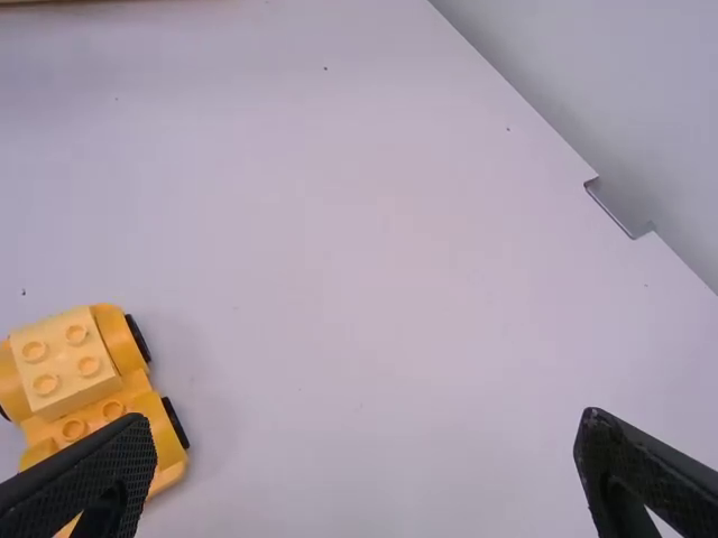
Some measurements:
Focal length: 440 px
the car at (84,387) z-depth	180 mm.
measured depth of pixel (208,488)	204 mm.
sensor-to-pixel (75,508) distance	71 mm.
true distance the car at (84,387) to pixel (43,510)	134 mm.
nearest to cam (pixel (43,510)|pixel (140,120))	Pixel (43,510).
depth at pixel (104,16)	357 mm.
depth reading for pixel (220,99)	337 mm.
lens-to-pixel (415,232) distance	313 mm.
